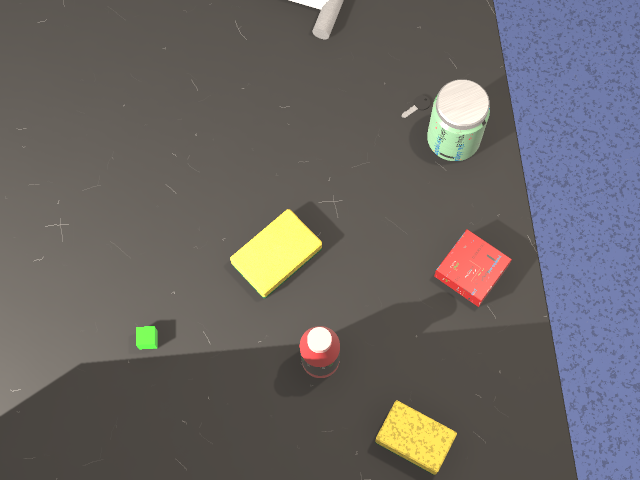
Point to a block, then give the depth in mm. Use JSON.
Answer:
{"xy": [146, 337], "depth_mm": 1273}

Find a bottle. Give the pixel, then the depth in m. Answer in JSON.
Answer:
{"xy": [320, 351], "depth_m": 1.180}

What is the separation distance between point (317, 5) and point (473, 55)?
0.25 metres

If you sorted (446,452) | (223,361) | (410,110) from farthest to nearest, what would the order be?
(410,110) → (223,361) → (446,452)

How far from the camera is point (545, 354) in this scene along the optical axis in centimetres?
128.3

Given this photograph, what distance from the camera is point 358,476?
1.23 meters

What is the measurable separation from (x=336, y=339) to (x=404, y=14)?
54.9 cm

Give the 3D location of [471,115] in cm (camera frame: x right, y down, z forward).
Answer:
(20.3, -16.7, 128.3)

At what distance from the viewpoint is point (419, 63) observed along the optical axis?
1439 millimetres

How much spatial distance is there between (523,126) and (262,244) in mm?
1099

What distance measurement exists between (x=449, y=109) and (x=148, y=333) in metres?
0.50

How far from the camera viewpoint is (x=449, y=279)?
4.241 feet

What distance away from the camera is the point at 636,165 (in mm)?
2190

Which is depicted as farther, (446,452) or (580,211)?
(580,211)

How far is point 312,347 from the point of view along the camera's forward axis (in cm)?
117.7

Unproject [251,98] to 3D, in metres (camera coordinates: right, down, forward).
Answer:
(-0.102, -0.210, 1.423)

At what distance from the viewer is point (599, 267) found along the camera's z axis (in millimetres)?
2107

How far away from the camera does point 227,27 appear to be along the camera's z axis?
57.69 inches

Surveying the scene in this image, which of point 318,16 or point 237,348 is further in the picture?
point 318,16
